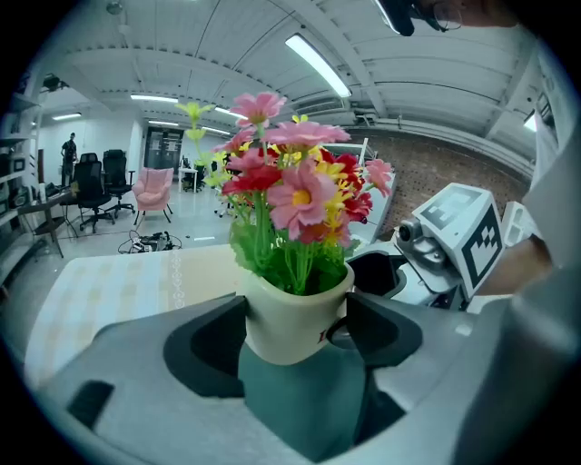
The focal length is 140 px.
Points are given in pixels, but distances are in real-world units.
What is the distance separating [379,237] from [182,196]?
5.087 m

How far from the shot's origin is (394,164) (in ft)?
7.139

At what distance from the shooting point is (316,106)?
2287mm

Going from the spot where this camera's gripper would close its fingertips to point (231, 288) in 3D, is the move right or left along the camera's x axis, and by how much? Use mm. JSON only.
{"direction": "left", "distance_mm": 118}

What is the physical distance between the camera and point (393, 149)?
6.970ft

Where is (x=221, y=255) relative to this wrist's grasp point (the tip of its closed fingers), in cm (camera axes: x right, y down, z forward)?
(-17.8, 0.2, 17.8)

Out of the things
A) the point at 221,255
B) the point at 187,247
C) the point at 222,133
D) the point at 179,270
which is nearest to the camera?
the point at 179,270

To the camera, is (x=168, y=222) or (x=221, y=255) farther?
(x=168, y=222)

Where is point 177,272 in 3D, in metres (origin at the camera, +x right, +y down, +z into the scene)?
(-0.219, 0.075, 0.203)

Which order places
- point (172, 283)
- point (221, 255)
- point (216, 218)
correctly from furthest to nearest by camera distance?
point (216, 218) > point (221, 255) > point (172, 283)

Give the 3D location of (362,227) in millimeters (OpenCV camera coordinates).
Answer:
(1133, -68, 2194)

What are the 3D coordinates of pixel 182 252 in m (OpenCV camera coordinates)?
(-0.256, 0.046, 0.257)

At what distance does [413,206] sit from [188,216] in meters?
4.172

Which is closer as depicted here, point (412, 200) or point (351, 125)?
point (412, 200)

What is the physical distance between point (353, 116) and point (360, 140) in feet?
1.837

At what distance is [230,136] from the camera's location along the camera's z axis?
178.31 inches

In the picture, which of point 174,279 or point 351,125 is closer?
point 174,279

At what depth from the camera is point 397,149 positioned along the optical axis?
6.823 ft

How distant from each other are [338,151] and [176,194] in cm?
445.9

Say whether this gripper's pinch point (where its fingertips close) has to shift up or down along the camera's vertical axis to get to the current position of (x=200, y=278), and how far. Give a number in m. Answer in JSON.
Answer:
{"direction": "down", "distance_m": 0.031}

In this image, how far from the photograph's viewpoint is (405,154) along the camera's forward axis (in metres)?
1.995

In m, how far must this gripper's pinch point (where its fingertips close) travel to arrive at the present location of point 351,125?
3.638

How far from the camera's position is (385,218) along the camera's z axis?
2439 mm

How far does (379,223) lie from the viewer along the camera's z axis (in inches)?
84.96

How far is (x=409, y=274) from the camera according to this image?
105mm

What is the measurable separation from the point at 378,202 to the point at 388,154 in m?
1.216

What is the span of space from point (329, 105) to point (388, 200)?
2.162 metres
